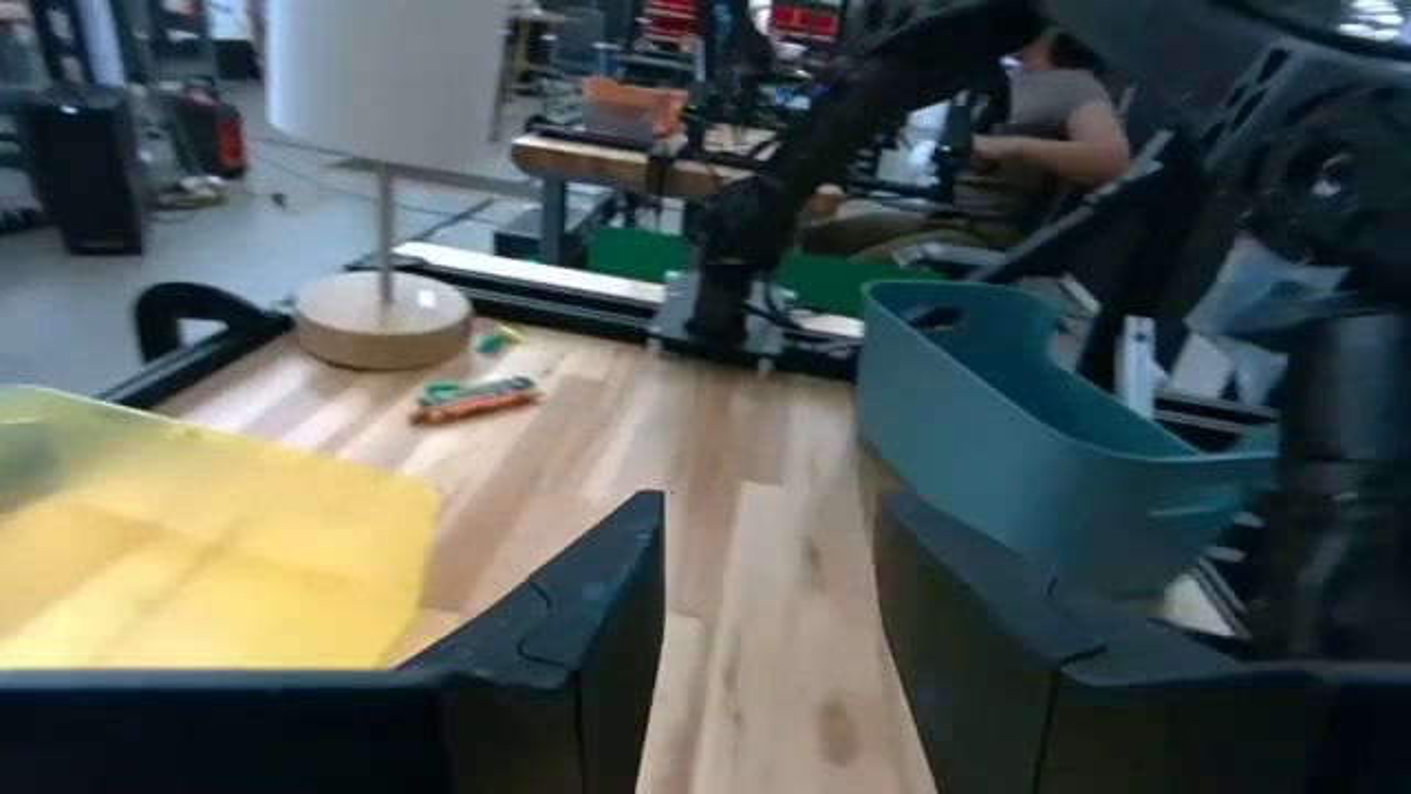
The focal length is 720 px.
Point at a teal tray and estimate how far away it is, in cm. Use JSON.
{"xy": [1037, 431], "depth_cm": 39.0}
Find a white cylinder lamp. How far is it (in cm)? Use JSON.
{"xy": [389, 164], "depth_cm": 56.1}
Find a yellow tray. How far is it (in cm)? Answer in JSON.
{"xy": [199, 550], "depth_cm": 37.9}
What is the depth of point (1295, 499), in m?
0.23
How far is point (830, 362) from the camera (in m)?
0.70
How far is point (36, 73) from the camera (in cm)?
320.3
